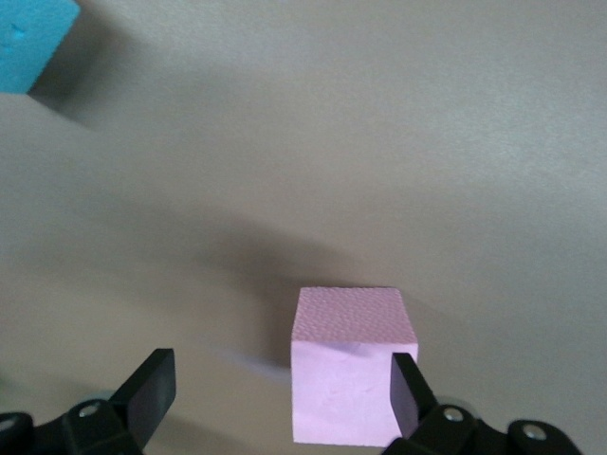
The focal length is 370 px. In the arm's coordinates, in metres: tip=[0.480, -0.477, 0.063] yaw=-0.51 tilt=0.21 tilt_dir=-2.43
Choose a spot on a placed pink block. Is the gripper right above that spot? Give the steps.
Placed pink block: pixel (348, 329)
Spot straight below the gripper: (286, 356)
Gap right in the image ≈ 0.030 m
Gap up in the image ≈ 0.009 m
Image right, in the arm's axes = (cos(yaw), sin(yaw)) = (cos(-0.51), sin(-0.51)) = (0.873, -0.488)
Image up, in the arm's axes = (-sin(yaw), cos(yaw)) = (0.488, 0.873)
Move = gap right · image right + gap up · image up = 0.030 · (0.873, -0.488) + 0.009 · (0.488, 0.873) = (0.031, -0.007) m
New position = tip + move = (0.480, -0.477) + (0.031, -0.007) = (0.511, -0.484) m
Length of the move = √(0.031² + (-0.007)²) = 0.032 m
Lined up (within 0.02 m)? 0.032 ≥ 0.02, so no
